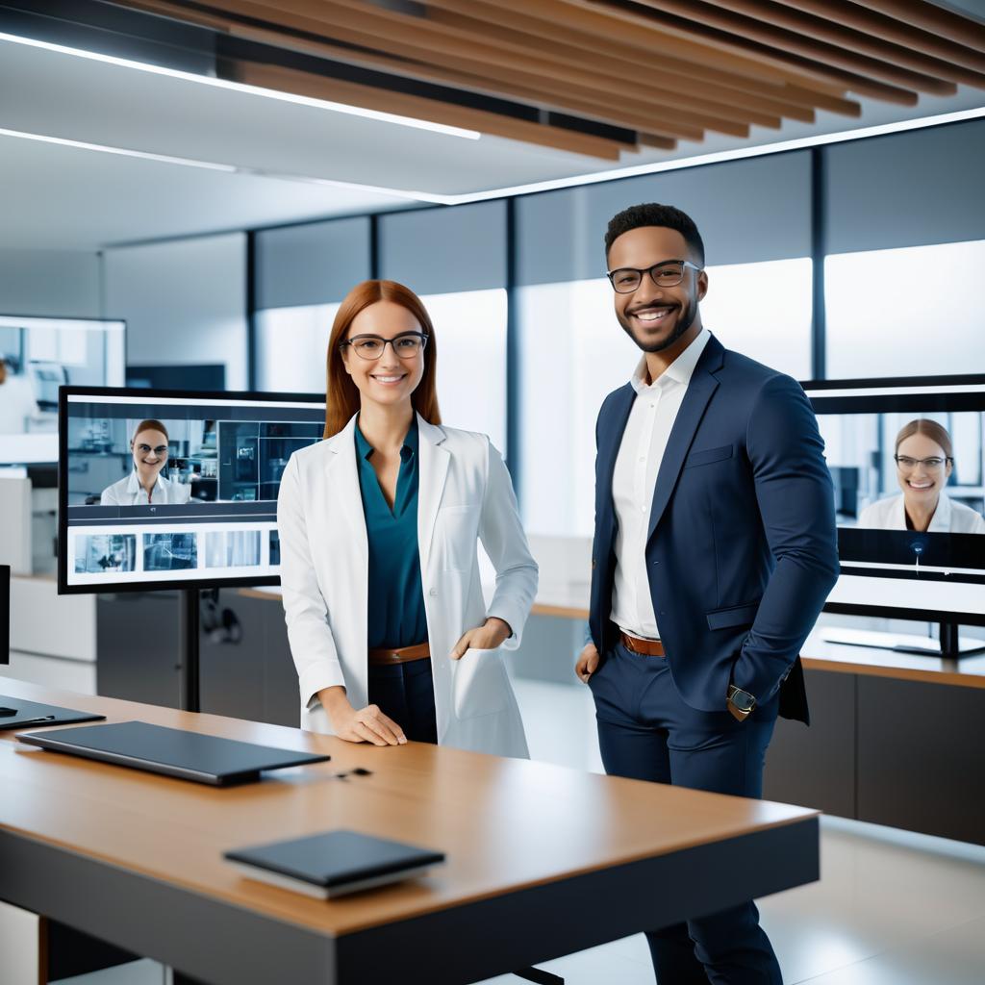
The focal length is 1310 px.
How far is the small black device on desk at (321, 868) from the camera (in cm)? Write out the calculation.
Edges: (224, 852), (444, 861)
Physical size: about 23.1 cm
Size in the image = sqrt((444 - 224)^2 + (861 - 852)^2) = 220 px
Distance = focal length * physical size / size in the image = 1310 * 23.1 / 220 = 137.6 cm
